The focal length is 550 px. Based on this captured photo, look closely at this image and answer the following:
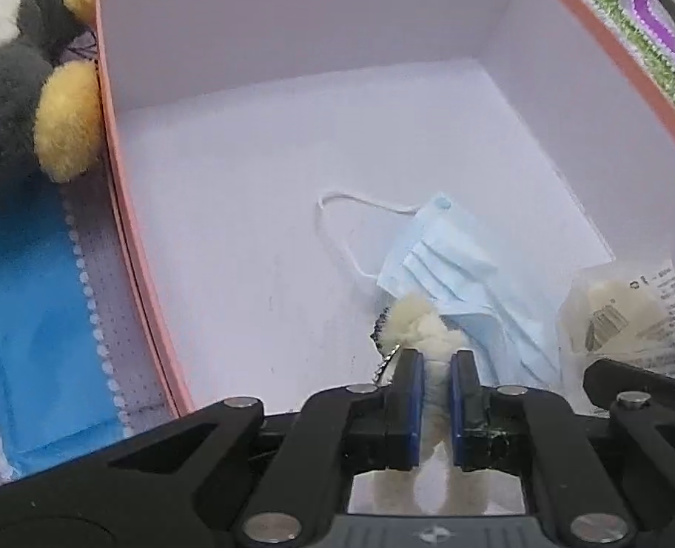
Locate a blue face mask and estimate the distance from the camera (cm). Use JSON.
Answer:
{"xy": [454, 257], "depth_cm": 30.9}

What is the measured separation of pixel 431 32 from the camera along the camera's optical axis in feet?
1.255

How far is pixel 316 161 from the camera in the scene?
13.75 inches

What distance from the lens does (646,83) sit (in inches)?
11.47

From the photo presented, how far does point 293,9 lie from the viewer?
0.317m

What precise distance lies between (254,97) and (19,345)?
21.9cm

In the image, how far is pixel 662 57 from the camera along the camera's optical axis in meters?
0.533

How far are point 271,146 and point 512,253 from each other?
17.0 centimetres

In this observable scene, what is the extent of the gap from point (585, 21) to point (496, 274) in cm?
18.5

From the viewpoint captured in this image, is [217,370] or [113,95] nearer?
[217,370]

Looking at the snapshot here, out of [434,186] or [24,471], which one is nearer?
[24,471]

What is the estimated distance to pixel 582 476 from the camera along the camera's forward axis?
69mm

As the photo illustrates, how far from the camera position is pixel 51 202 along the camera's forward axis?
0.958 feet

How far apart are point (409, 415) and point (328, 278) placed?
21.5cm

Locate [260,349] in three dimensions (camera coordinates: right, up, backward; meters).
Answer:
(-0.041, -0.039, -0.287)

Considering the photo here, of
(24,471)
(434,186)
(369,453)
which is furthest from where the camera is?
(434,186)

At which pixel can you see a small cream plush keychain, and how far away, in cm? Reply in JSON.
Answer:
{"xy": [416, 322], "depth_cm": 16.6}

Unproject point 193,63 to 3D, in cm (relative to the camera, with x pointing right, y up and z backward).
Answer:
(-9.4, 12.8, -32.2)

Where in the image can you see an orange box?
[107,81]

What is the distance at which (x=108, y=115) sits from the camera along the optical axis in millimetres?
196
